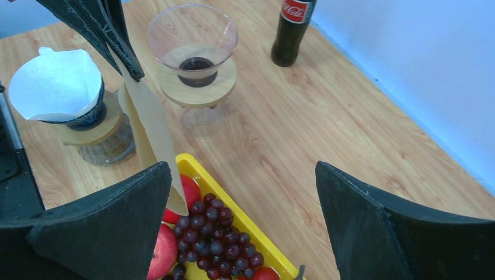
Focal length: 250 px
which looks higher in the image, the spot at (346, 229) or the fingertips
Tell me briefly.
The fingertips are higher in the image.
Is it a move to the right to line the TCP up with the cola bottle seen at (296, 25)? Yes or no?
yes
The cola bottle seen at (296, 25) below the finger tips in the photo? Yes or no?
No.
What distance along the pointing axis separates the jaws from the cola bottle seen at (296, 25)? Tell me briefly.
Around 40.1 centimeters forward.
